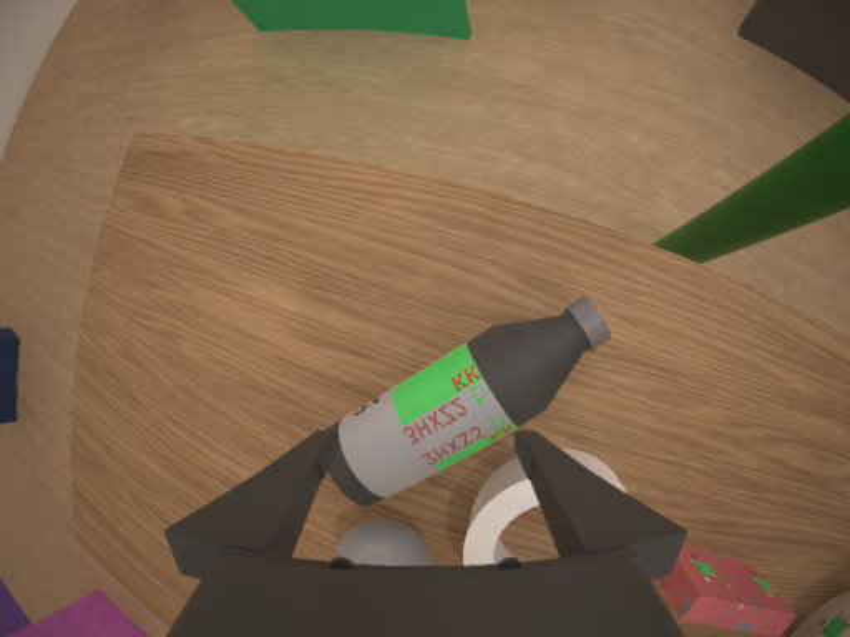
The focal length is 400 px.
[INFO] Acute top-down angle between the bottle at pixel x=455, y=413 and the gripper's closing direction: 32°
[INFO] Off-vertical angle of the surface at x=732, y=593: 0°
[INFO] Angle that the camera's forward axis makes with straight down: 12°
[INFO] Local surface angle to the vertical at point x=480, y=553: 90°
